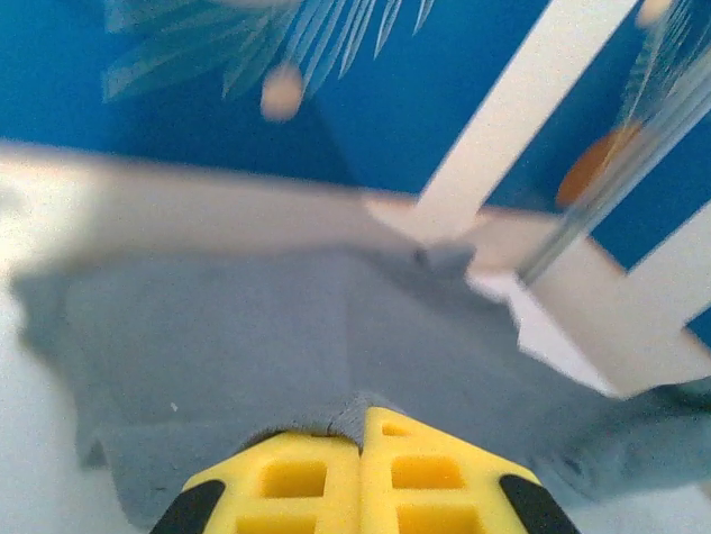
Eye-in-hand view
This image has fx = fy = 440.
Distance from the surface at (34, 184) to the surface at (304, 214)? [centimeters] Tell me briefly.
roughly 24.0 cm
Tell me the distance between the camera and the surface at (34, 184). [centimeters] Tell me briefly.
That's 32.3 cm.
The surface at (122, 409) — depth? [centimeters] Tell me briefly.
The surface at (122, 409) sits about 31.1 cm away.
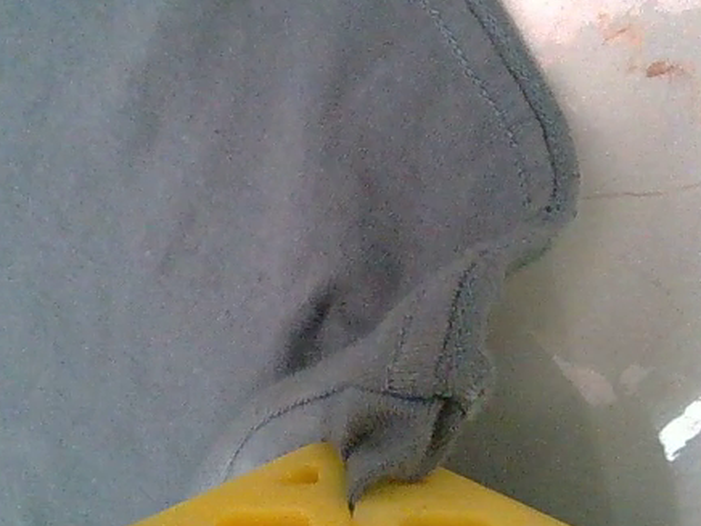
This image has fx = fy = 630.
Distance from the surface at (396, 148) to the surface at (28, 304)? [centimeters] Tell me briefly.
roughly 11.7 cm
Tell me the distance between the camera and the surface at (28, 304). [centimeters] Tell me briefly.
That's 17.7 cm.
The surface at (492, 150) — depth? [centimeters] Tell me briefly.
The surface at (492, 150) sits about 12.2 cm away.
